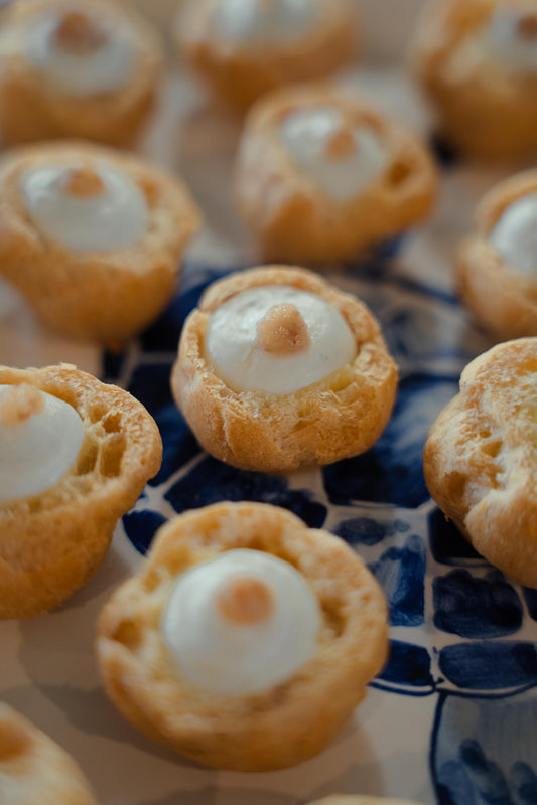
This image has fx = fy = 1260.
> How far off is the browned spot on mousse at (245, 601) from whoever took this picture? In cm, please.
19.4 cm
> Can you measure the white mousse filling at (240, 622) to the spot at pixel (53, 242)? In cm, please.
10.2 cm
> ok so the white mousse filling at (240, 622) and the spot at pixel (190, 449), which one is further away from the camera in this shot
The spot at pixel (190, 449)
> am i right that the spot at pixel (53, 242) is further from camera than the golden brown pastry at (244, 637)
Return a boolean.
True
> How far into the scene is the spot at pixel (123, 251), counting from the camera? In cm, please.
26.4 cm
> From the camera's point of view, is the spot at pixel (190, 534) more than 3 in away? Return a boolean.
True
